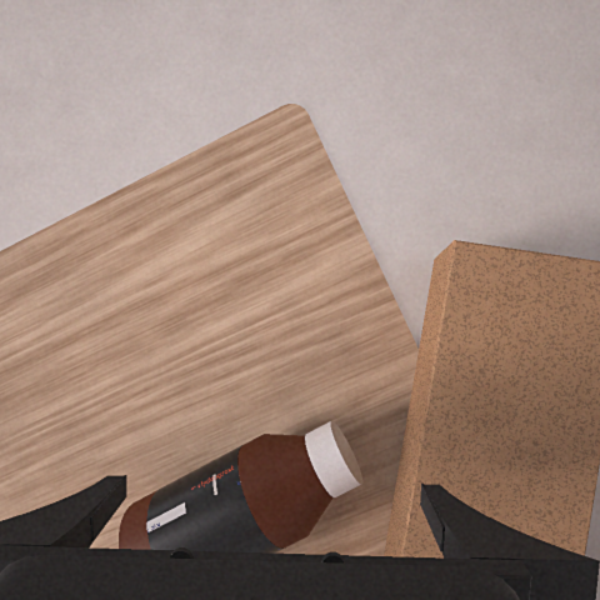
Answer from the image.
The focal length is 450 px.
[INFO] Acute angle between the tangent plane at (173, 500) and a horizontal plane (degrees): 52
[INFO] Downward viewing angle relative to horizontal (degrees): 81
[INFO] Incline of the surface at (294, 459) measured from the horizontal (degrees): 45
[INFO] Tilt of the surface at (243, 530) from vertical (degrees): 81
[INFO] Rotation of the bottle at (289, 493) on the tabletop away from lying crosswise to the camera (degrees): 29
